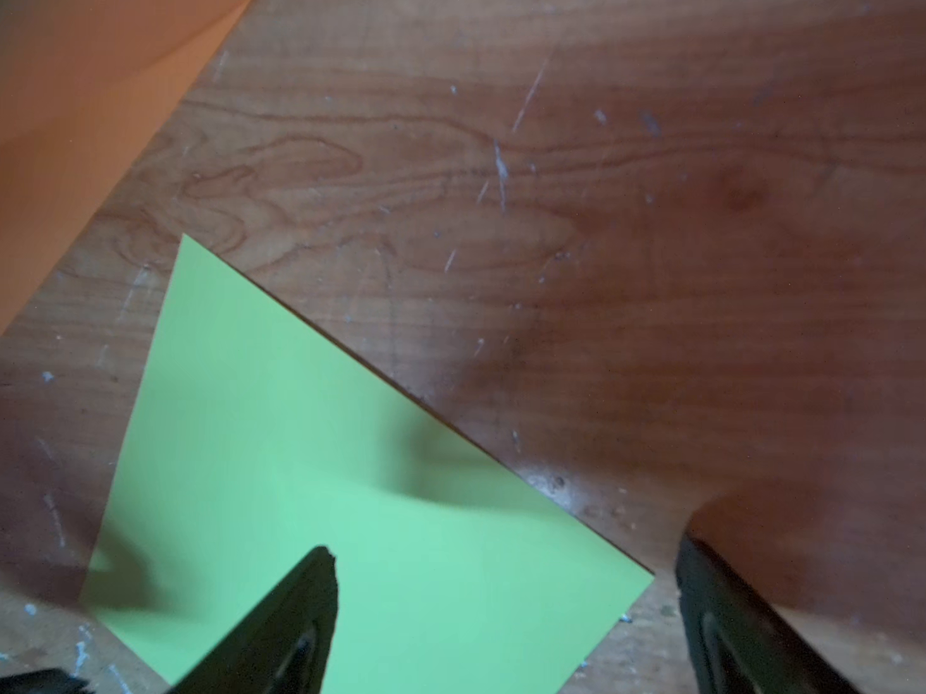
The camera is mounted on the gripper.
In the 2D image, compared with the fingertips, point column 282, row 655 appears lower.
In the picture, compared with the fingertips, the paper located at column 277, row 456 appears higher.
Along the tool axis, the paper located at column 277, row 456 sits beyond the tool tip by 3.7 cm.
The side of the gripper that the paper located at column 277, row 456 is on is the left.
